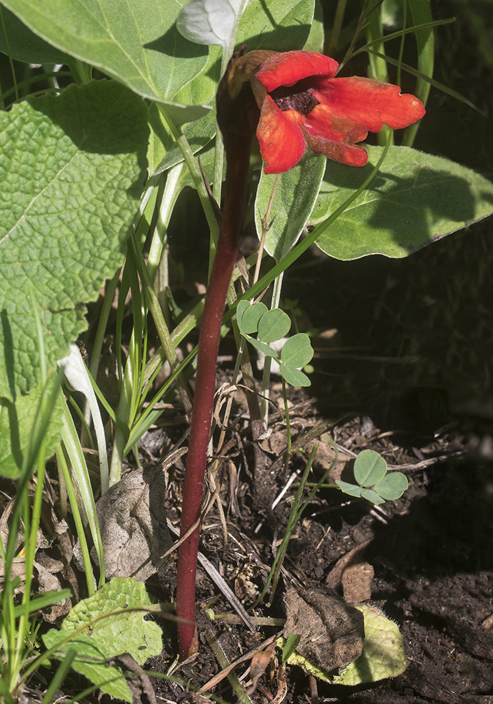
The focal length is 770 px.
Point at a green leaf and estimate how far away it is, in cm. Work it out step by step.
Position in the image: (289, 203)
Edge pixels: (268, 250), (311, 153)
Size in pixels = sqrt((311 - 268)^2 + (250 - 153)^2) = 106 px
Real size ≈ 4.0 cm
Depth = focal length * real size / size in pixels = 770 * 4.0 / 106 = 29.1 cm
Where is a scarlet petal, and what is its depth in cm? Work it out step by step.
Position in the image: (368, 103)
Edge pixels: (313, 89), (423, 114)
Size in pixels = sqrt((423 - 313)^2 + (114 - 89)^2) = 113 px
Real size ≈ 3.5 cm
Depth = focal length * real size / size in pixels = 770 * 3.5 / 113 = 23.8 cm
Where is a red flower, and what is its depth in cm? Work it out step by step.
Position in the image: (318, 107)
Edge pixels: (230, 83), (422, 116)
Size in pixels = sqrt((422 - 230)^2 + (116 - 83)^2) = 195 px
Real size ≈ 5.9 cm
Depth = focal length * real size / size in pixels = 770 * 5.9 / 195 = 23.3 cm
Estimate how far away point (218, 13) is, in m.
0.229
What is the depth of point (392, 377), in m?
0.365
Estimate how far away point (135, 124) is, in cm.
25.0
